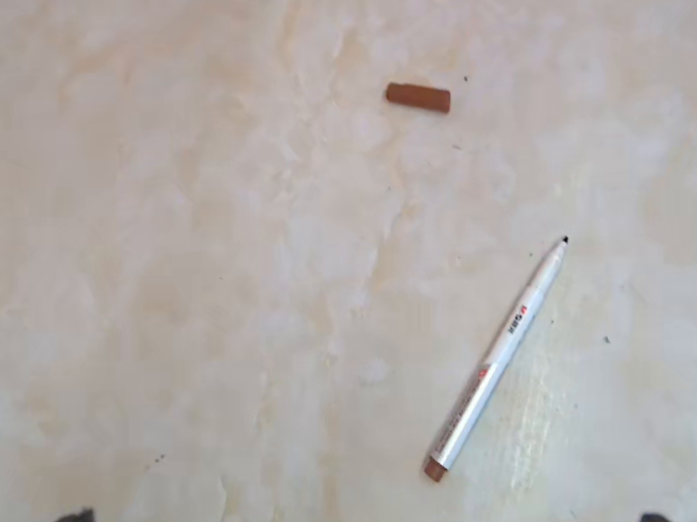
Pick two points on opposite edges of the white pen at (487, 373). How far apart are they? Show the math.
Real span ≈ 13.3 cm
Endpoints: (430, 477), (564, 237)
Span in the image = sqrt((564 - 430)^2 + (477 - 237)^2) = 275 px
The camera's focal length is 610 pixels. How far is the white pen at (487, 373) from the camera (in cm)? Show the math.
Distance = focal length * real span / span in the image = 610 * 13.3 / 275 = 29.5 cm
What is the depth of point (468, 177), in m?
0.353
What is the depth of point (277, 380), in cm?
33.8
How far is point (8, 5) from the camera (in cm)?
54.7
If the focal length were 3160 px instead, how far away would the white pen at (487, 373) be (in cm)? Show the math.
Distance = focal length * real span / span in the image = 3160 * 13.3 / 275 = 152.8 cm
